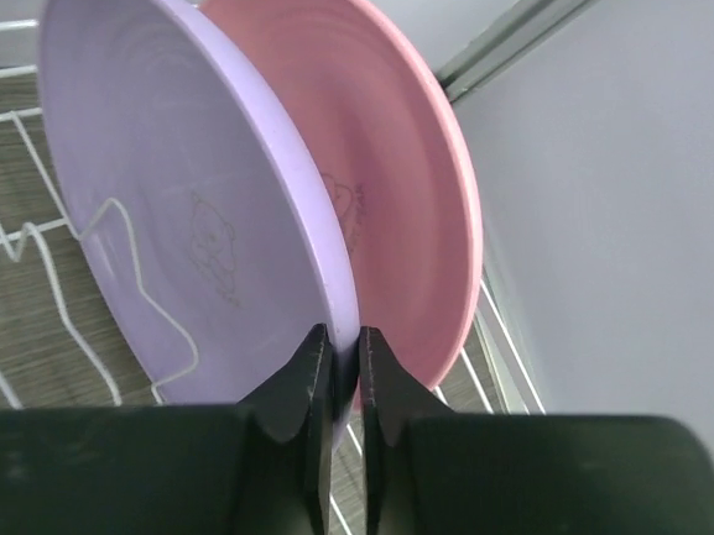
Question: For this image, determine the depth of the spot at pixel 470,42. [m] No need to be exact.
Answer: 0.44 m.

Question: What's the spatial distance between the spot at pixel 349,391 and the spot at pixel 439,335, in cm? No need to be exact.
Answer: 7 cm.

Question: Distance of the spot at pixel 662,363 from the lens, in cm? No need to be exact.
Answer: 39 cm.

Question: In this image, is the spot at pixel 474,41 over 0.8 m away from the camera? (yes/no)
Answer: No.

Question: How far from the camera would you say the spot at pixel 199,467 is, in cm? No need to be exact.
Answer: 3 cm.

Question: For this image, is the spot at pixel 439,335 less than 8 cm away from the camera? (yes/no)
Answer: No.

